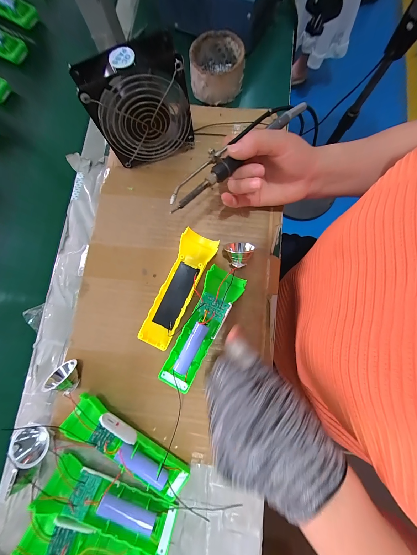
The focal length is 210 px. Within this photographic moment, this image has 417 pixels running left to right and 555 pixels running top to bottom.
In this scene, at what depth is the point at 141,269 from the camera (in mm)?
309

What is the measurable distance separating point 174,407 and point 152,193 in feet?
1.019

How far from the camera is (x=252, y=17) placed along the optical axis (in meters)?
0.342

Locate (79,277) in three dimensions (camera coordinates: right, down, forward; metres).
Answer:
(-0.195, 0.000, 0.319)

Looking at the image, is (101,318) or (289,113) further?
(101,318)

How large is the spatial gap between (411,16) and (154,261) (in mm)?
712

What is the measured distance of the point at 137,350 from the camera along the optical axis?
29.1 cm

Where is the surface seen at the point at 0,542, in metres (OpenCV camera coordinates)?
(-0.255, 0.325, 0.258)

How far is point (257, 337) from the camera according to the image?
0.284 metres

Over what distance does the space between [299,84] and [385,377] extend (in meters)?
1.566

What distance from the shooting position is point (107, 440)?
0.819 ft

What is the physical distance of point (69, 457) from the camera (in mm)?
264

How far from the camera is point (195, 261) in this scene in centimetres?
29.8

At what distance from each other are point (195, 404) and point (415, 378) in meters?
0.228

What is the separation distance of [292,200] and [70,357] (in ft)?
1.229

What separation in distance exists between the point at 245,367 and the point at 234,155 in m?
0.225

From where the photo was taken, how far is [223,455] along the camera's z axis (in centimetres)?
16.6

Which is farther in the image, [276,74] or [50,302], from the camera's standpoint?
[276,74]

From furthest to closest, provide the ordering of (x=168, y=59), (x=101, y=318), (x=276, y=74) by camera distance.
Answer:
(x=276, y=74) → (x=101, y=318) → (x=168, y=59)

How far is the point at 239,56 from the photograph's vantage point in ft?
1.115

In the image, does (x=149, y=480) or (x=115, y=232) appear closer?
(x=149, y=480)

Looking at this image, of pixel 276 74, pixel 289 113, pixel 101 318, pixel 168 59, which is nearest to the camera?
pixel 168 59

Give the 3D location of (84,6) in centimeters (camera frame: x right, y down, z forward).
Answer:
(-19.7, -42.8, 33.3)
